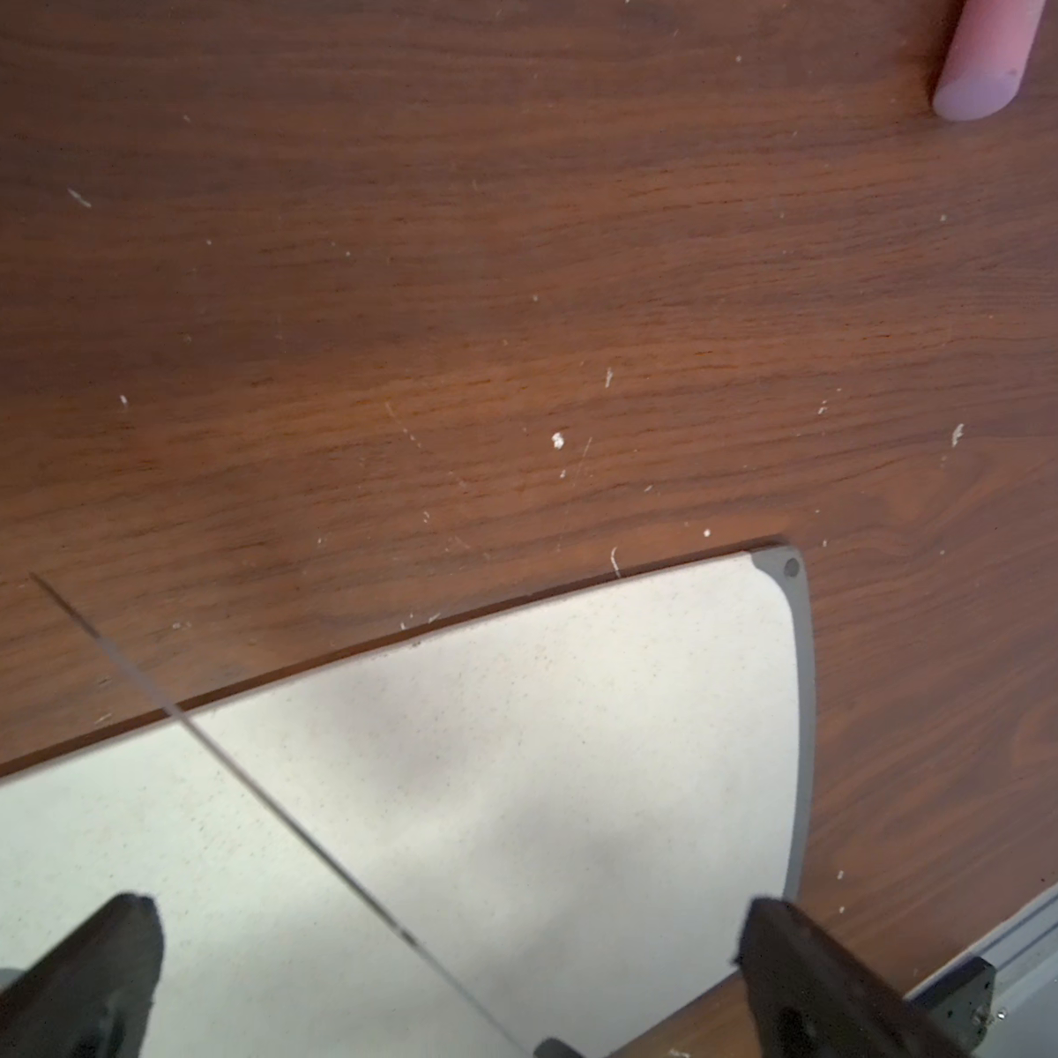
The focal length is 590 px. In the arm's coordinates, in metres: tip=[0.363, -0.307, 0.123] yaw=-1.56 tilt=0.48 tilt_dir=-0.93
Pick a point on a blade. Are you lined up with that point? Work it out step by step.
Blade: at (145, 685)
Where the gripper would land: (323, 673)
Offset right in the picture: about -0.050 m
Offset up in the picture: about 0.004 m
Picture right, in the arm's axes = (cos(yaw), sin(yaw)) = (cos(-1.56), sin(-1.56)) = (0.011, -1.000)
Picture up, in the arm's axes = (-sin(yaw), cos(yaw)) = (1.000, 0.011)
Move = offset right * picture right + offset up * picture up = -0.050 * (0.011, -1.000) + 0.004 * (1.000, 0.011) = (0.003, 0.050) m
Target = tip + move = (0.363, -0.307) + (0.003, 0.050) = (0.366, -0.257) m
Length of the move = sqrt(0.003^2 + 0.050^2) = 0.050 m
Lined up (within 0.02 m)? 0.050 >= 0.02, so no
